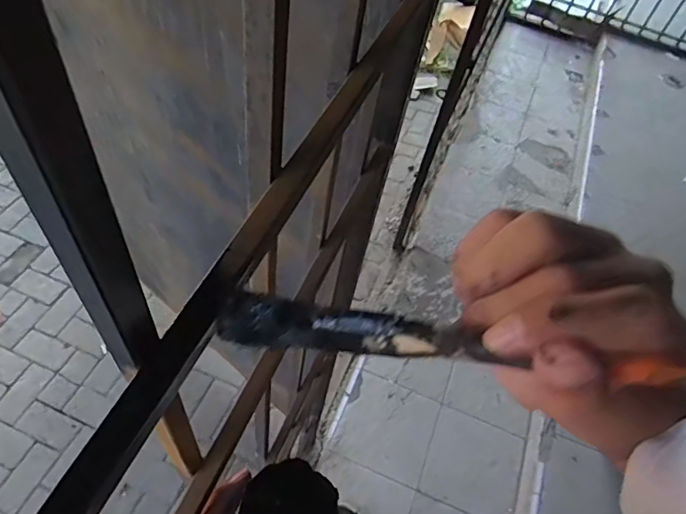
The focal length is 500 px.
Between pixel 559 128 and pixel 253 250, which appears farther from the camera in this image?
pixel 559 128

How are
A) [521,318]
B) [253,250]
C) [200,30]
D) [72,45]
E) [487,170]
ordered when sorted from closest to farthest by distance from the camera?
[521,318]
[253,250]
[200,30]
[72,45]
[487,170]

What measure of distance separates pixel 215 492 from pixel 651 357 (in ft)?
1.040

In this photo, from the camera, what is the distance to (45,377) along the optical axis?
67.96 inches

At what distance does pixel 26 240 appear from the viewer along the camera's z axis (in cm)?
203.3

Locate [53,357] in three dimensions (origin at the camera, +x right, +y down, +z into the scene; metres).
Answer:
(-1.012, 0.353, 1.769)

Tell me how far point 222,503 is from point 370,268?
5.691ft

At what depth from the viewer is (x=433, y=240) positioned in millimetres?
2083

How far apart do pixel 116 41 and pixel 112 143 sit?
1.132ft

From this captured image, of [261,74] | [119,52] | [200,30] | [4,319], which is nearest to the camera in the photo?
[261,74]

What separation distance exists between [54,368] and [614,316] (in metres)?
1.955

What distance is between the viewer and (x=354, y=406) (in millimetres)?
1584

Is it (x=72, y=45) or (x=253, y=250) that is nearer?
(x=253, y=250)

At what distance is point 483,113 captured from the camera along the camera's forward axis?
249.6 centimetres

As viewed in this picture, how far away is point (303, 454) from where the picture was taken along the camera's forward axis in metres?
1.490

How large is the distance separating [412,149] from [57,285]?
169.1 centimetres

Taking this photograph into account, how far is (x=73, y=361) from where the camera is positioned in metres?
1.761

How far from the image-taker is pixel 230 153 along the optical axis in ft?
2.975

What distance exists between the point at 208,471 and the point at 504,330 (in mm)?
277

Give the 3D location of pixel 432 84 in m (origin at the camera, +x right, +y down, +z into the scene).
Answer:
(0.492, -0.947, 2.733)

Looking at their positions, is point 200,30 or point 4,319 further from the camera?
point 4,319

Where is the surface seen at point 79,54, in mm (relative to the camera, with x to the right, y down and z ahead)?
(-557, -429, 1067)

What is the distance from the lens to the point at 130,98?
1.050 meters
